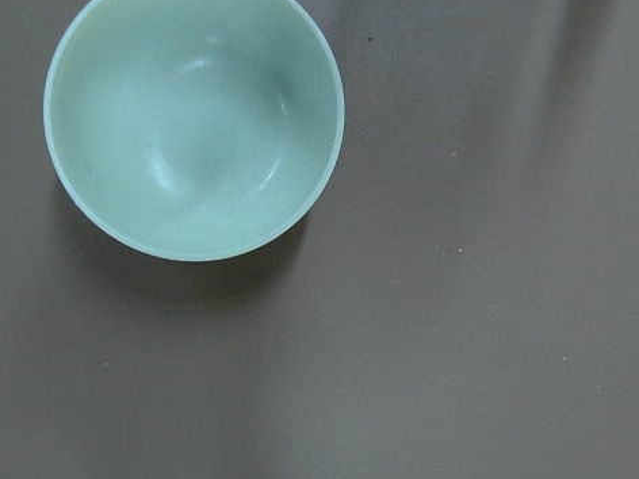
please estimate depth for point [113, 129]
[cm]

I'd say 32.2 centimetres.

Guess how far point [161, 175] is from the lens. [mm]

I'd estimate 331 millimetres.

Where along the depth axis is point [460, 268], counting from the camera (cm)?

34.2 centimetres from the camera.

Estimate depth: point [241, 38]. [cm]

It's about 32.1 centimetres away.

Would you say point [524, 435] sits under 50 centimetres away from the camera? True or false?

True

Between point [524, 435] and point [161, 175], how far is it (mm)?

241 millimetres or so.

